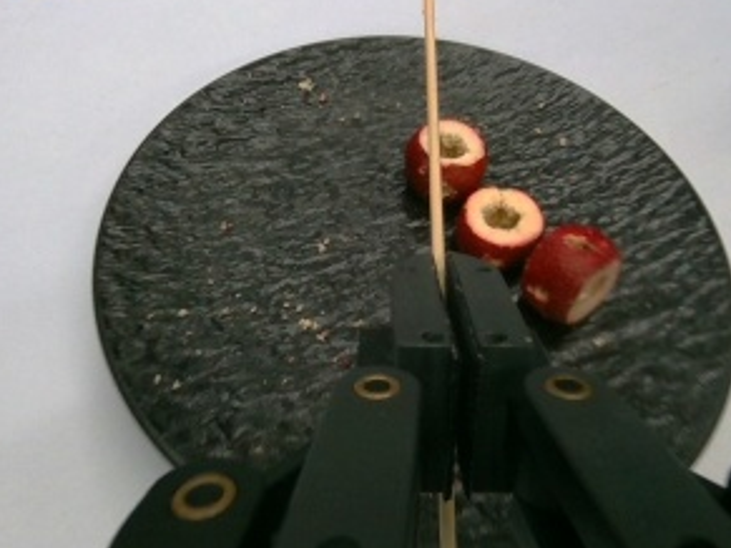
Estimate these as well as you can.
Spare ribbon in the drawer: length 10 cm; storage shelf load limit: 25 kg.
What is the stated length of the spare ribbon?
The spare ribbon is 10 cm long.

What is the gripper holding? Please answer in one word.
Skewer

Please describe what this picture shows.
A dark robotic gripper holds a thin wooden stick above a round, textured black plate bearing three small red pieces of food and scattered crumbs.

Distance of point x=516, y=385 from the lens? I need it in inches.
about 3.0 inches

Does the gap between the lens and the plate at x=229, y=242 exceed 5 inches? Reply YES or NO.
YES

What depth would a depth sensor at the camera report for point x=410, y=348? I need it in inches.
about 3.1 inches

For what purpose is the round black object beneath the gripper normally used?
Serving food

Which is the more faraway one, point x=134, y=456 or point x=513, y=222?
point x=513, y=222

